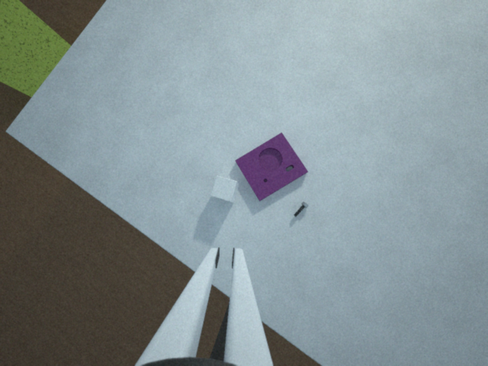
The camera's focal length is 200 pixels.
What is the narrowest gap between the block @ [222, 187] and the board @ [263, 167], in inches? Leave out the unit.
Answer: 0.6
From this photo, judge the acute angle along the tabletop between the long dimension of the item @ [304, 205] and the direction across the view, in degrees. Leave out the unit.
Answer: 47
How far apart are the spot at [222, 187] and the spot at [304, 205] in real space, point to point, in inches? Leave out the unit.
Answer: 5.3
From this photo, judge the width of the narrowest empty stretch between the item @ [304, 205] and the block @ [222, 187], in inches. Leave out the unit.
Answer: 4.0
